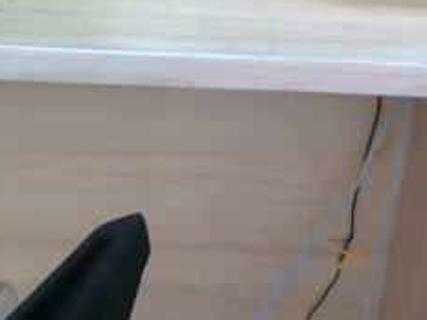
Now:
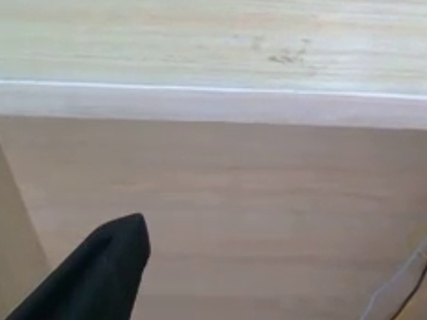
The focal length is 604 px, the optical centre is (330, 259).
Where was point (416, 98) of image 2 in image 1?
[91, 52]
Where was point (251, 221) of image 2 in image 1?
[161, 206]
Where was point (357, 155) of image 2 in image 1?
[256, 140]
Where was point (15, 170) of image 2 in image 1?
out of view
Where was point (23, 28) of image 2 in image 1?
out of view
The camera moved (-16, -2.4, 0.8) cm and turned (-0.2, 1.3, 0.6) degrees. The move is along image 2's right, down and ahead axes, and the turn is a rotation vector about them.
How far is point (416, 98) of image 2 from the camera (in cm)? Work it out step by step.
Same point in image 1: (91, 52)
Lens distortion: small
With the camera's turn undone = (91, 52) rotated by (0.2, -1.3, -0.6) degrees = (73, 50)
Parallax in x = 73 − 416 = -343 px
Pixels from centre = 73 − 330 = -257 px
Depth = (focal length × move right − pixels from centre × move ahead) ÷ parallax = (604 × (-16) − (-257) × 0.8) ÷ (-343) = (-9664 − (-205.6)) ÷ (-343) = -9458.4 ÷ (-343) = 27.6 cm
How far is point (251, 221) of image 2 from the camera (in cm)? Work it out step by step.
Same point in image 1: (161, 206)
Lens distortion: small
With the camera's turn undone = (161, 206) rotated by (0.2, -1.3, -0.6) degrees = (146, 205)
Parallax in x = 146 − 251 = -105 px
Pixels from centre = 146 − 330 = -184 px
Depth = (focal length × move right − pixels from centre × move ahead) ÷ parallax = (604 × (-16) − (-184) × 0.8) ÷ (-105) = (-9664 − (-147.2)) ÷ (-105) = -9516.8 ÷ (-105) = 90.6 cm
